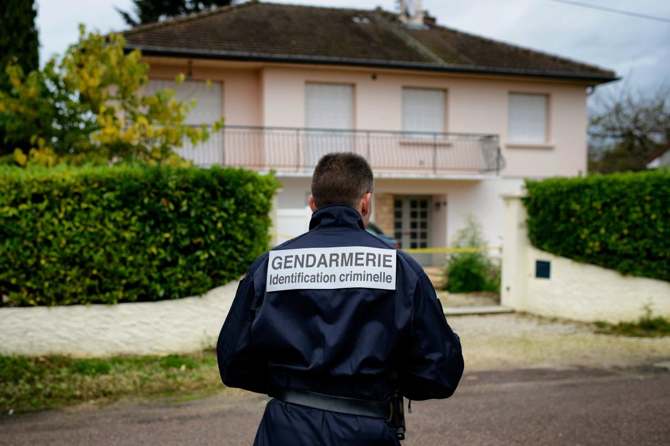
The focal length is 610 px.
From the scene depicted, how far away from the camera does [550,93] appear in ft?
66.9

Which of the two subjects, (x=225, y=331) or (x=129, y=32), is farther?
(x=129, y=32)

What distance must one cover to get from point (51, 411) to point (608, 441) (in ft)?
16.6

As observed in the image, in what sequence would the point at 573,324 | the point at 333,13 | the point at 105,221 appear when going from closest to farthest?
the point at 105,221, the point at 573,324, the point at 333,13

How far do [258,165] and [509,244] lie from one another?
29.4ft

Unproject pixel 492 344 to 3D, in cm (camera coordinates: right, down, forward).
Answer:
(230, 177, 886)

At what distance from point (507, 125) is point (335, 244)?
18.9 m

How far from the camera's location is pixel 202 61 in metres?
17.6

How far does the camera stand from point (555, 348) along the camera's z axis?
853cm

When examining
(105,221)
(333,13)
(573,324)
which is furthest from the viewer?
(333,13)

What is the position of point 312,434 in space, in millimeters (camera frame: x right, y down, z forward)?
(-84, 783, 2250)

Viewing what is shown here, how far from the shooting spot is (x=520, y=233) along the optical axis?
11.2 m

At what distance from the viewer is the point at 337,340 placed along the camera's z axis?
2.23 metres

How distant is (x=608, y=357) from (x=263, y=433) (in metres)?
6.91

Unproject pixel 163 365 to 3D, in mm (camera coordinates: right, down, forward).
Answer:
(-2019, 1685, 7168)

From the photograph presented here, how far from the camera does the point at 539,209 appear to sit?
1090 centimetres

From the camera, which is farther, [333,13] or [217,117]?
[333,13]

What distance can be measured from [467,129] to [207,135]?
12344 mm

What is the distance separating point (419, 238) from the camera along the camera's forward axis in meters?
20.1

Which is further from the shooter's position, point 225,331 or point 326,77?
point 326,77

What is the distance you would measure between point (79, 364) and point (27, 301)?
105 centimetres

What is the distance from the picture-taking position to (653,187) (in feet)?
31.0

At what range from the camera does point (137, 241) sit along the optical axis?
746cm
